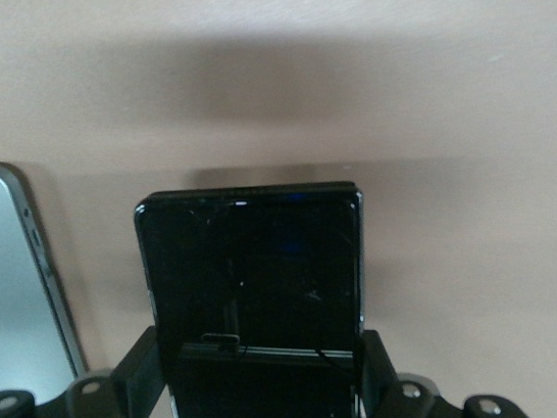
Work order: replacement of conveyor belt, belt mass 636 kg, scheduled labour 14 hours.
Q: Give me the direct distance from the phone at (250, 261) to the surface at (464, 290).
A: The distance is about 4.4 in.
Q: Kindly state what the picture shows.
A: The picture shows a shiny black rectangular device between the dark fingers of a gripper, with part of a grey device to the left and a pale surface behind.
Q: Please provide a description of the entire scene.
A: A glossy black rectangular device stands between two dark gripper fingers fitted with silver-coloured screws. At the left edge, part of a grey, slim device with rounded corners is visible. Behind them is a plain, pale beige surface with soft shadows.
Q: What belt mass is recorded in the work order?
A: The recorded belt mass is 636 kg.
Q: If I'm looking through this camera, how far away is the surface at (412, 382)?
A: Roughly 4.3 in from the viewpoint.
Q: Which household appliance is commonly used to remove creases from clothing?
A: An iron
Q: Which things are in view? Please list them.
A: Glossy black device, grey slim device, black gripper fingers, screws, beige surface
